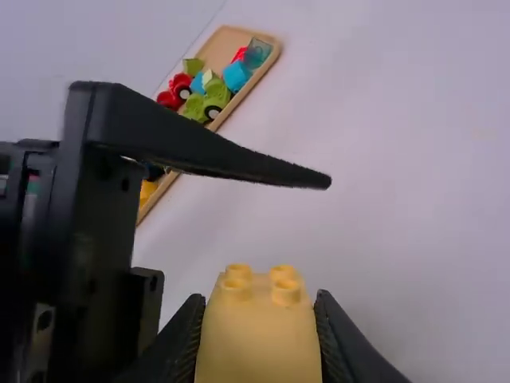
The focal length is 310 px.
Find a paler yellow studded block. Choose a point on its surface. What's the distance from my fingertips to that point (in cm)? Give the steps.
Where the fingertips would meet: at (258, 309), depth: about 9.5 cm
Paler yellow studded block: at (259, 338), depth: about 7.7 cm
Forward = object depth - fingertip depth = 7.7 - 9.5 = -1.8 cm
Right of the fingertips: about 0.0 cm
Down from the fingertips: about 0.1 cm
Total distance = sqrt(forward^2 + right^2 + down^2) = sqrt((-1.8)^2 + 0.0^2 + 0.1^2) = 1.8 cm
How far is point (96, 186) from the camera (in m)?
0.10
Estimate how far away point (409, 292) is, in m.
0.20
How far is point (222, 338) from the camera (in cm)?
7.7
